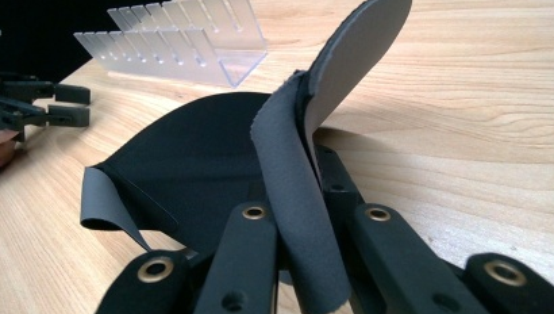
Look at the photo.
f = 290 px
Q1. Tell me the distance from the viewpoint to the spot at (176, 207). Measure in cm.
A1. It's 20.2 cm away.

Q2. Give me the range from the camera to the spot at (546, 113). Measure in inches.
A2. About 6.8 in from the camera.

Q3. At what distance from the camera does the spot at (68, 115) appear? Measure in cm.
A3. About 34.5 cm.

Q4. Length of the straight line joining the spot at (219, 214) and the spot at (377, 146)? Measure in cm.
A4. The distance is about 11.3 cm.

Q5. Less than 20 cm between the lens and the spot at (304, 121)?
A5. yes

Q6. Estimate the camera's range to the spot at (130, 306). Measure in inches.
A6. 2.0 in.

